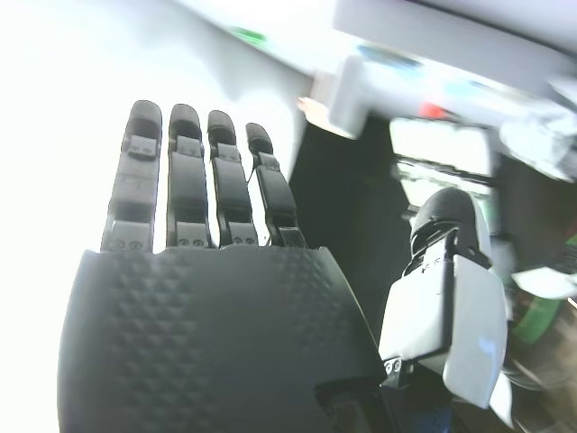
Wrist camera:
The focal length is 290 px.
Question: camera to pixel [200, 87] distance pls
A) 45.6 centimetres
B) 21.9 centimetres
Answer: A

